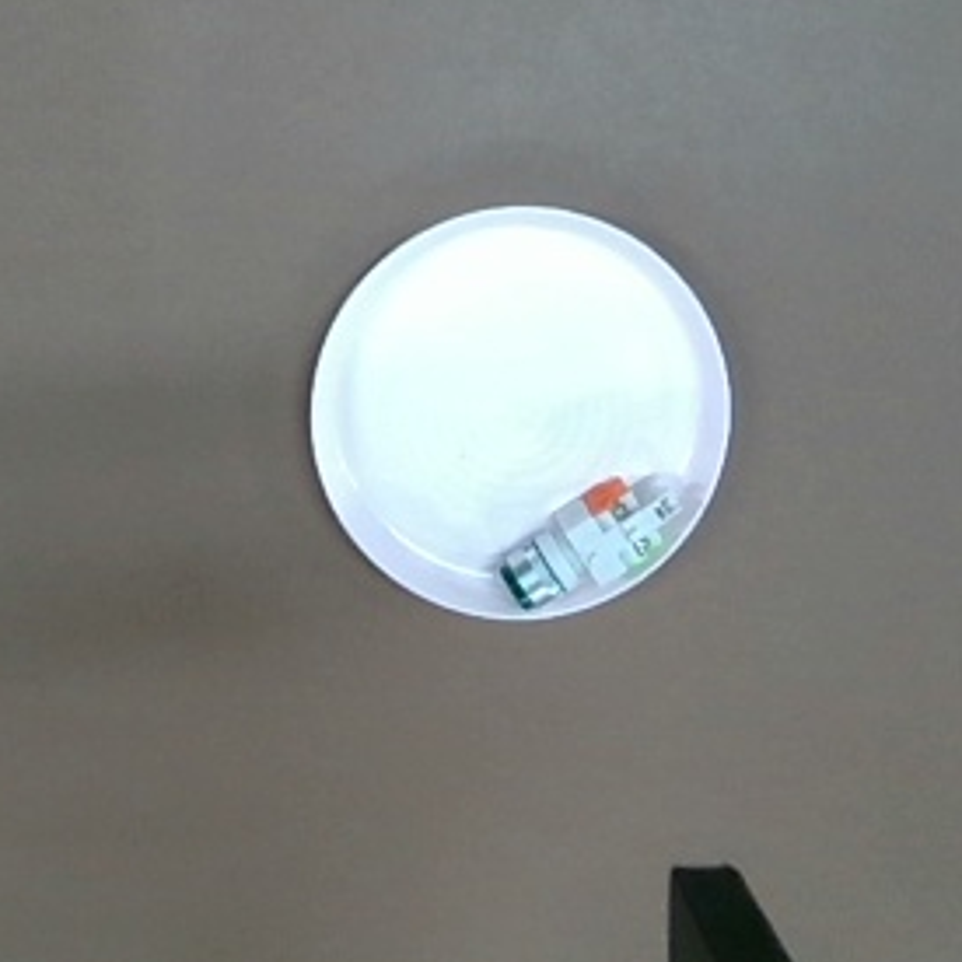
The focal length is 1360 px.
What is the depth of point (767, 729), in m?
0.635
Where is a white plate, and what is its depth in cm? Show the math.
Pixel: (519, 362)
Edge pixels: (313, 412), (729, 412)
Size in pixels = 729 - 313 = 416 px
True size ≈ 18.4 cm
Depth = focal length * true size / size in pixels = 1360 * 18.4 / 416 = 60.2 cm
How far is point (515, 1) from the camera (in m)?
0.585
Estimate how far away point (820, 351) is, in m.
0.606
